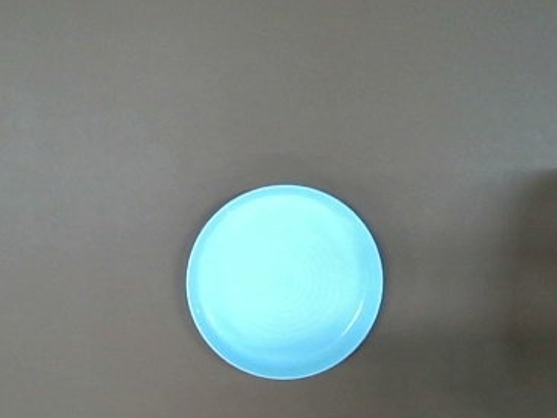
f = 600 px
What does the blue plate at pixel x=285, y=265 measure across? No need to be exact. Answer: 187 mm
